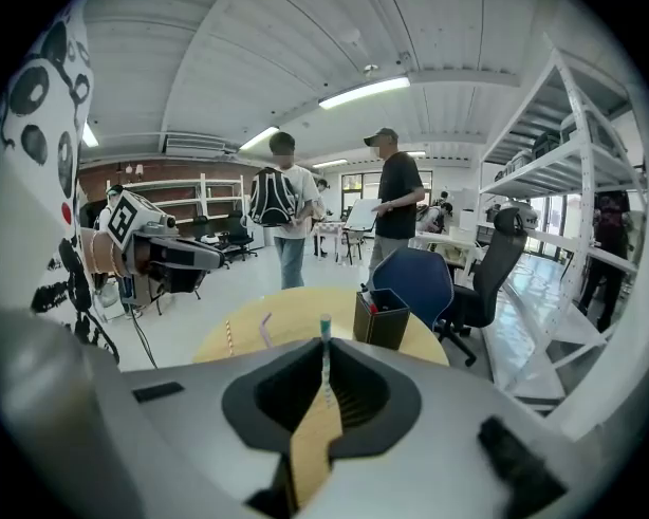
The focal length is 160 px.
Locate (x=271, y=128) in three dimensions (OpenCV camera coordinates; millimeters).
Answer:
(-951, -2327, 2302)

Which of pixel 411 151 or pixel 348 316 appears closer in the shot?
pixel 348 316

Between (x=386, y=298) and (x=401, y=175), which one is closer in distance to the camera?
(x=386, y=298)

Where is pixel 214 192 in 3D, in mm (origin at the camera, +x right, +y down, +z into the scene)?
(-2937, -1775, 3598)

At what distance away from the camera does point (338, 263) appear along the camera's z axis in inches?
130.66

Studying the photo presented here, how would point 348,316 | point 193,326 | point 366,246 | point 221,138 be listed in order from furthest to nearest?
point 366,246, point 221,138, point 193,326, point 348,316

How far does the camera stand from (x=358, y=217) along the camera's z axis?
1.18m

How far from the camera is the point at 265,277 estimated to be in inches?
103.90

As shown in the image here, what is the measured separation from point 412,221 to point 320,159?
461.9 centimetres

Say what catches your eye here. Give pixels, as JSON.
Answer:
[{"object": "teal-striped straw", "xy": [325, 330]}]

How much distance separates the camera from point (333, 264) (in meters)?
3.26

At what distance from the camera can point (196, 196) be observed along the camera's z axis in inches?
128.50

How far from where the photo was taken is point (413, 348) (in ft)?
1.08

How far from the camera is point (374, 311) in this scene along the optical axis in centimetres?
28.4

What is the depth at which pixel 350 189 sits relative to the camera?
513.8cm

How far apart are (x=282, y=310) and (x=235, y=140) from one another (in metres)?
4.51

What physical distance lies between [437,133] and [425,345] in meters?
4.39

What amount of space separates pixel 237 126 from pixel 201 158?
4.828 feet
